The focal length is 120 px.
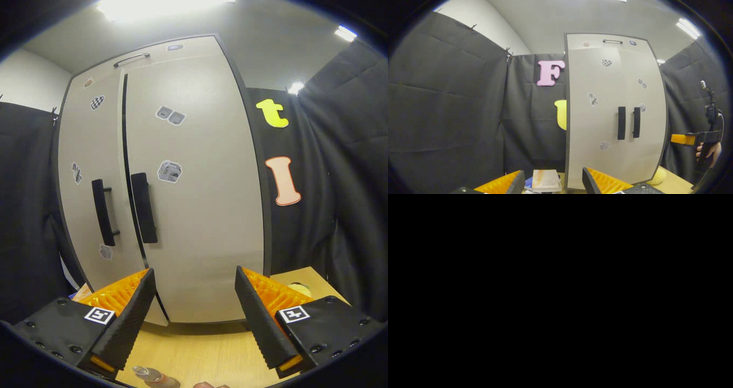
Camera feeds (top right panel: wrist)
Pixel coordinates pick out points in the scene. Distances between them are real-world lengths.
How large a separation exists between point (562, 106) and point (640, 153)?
0.760 m

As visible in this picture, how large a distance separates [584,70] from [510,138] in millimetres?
868

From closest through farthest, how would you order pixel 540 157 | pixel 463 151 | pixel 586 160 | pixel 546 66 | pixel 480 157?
pixel 586 160, pixel 463 151, pixel 480 157, pixel 540 157, pixel 546 66

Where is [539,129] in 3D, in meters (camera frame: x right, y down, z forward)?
(-0.177, 0.318, 0.970)

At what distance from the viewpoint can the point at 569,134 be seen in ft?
1.574

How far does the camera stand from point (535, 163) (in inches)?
35.57

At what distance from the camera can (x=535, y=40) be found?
2359 millimetres

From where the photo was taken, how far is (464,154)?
1.596 ft

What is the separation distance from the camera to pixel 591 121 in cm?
46.6

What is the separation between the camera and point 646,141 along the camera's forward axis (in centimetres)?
40.0

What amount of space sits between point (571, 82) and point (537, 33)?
2.199 m

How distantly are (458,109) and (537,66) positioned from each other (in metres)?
0.859

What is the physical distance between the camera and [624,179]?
1.213 feet

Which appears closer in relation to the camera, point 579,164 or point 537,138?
point 579,164

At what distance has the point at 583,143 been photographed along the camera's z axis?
454 millimetres

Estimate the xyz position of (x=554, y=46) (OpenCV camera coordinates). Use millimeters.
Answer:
(-103, -1383, 2585)

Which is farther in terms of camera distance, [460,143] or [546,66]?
[546,66]

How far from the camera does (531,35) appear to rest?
7.075 feet

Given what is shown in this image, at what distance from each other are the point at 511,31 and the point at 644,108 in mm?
2361

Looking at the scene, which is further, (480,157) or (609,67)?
(480,157)

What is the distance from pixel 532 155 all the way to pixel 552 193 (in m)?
0.498

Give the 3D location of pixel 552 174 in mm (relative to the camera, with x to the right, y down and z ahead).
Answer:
(-44, 599, 643)

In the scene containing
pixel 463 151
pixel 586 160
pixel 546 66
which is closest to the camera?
pixel 586 160
